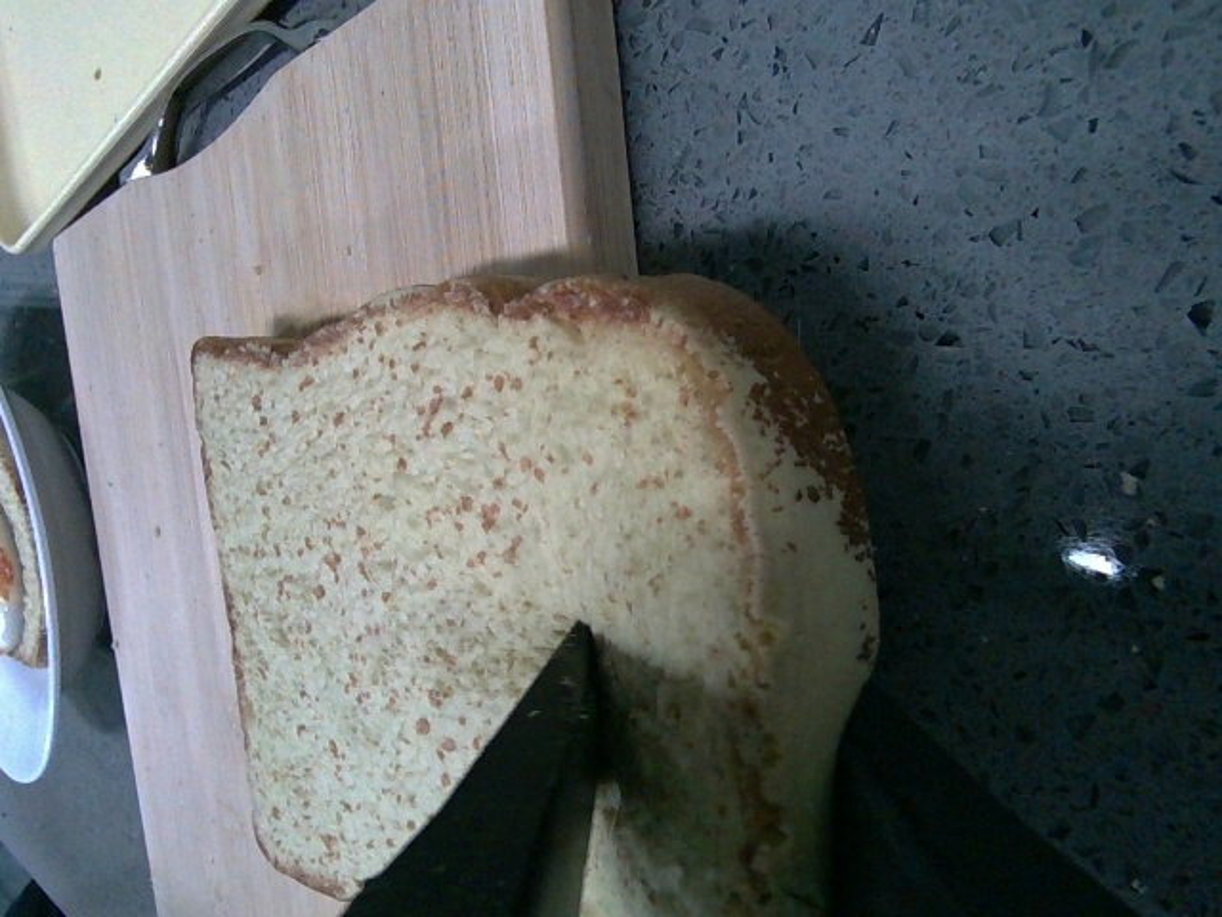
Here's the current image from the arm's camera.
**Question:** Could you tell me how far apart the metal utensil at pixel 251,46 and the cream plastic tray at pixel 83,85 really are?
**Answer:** 4.7 inches.

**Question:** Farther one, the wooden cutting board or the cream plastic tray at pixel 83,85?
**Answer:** The cream plastic tray.

